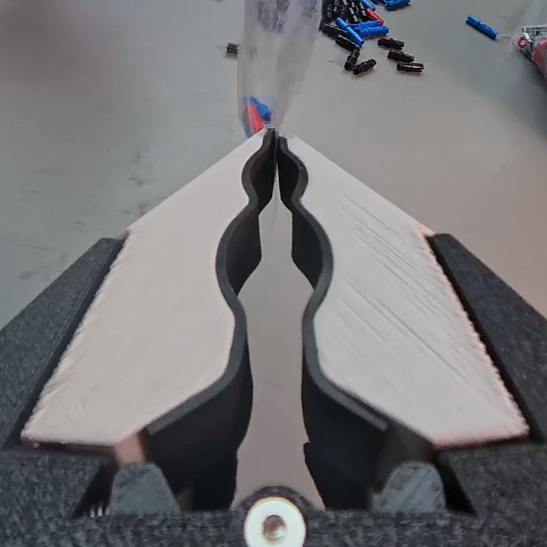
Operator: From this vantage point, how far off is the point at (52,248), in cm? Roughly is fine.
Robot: 20 centimeters.
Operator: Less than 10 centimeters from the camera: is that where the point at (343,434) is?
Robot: Yes.
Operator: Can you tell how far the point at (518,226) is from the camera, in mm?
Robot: 257 millimeters.
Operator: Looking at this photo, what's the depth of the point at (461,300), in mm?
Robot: 85 millimeters.
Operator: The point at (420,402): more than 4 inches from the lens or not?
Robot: No.
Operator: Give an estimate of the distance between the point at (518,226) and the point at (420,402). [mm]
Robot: 215 millimeters.
